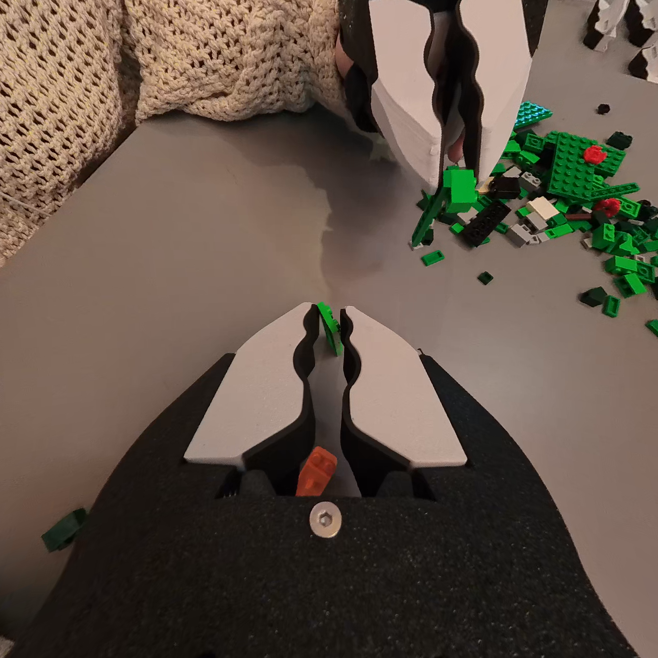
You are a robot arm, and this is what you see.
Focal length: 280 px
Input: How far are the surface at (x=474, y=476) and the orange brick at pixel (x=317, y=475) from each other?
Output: around 0.110 m
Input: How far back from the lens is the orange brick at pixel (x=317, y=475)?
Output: around 0.152 m
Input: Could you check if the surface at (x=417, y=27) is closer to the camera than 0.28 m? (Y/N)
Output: Y
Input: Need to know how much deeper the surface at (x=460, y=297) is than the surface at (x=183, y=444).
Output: around 0.138 m
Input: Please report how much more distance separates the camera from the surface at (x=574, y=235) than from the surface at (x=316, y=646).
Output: around 0.189 m
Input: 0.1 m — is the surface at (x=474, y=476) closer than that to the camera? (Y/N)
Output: Y
